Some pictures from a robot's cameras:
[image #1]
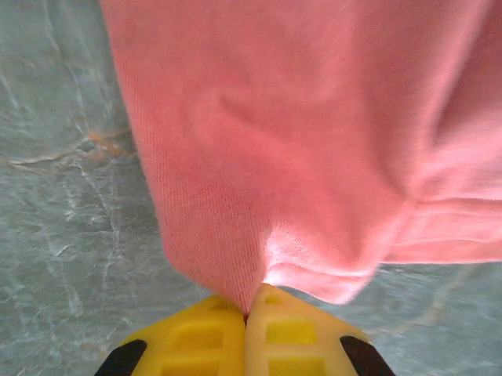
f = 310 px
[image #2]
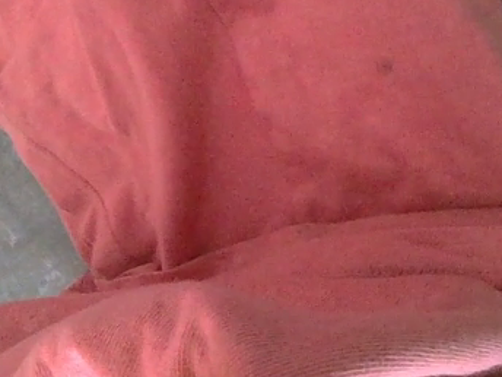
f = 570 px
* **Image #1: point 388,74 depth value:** 9.8cm
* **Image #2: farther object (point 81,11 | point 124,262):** point 124,262
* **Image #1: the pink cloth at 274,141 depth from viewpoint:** 10.0cm
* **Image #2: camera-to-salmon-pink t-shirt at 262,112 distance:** 20.9cm
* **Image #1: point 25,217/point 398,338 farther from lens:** point 398,338
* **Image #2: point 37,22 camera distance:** 25.2cm
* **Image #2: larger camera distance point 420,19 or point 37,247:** point 37,247
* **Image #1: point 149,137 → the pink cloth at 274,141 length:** 3.9cm
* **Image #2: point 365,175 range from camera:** 19.5cm
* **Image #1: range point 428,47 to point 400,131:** 2.7cm
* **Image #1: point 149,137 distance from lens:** 9.2cm
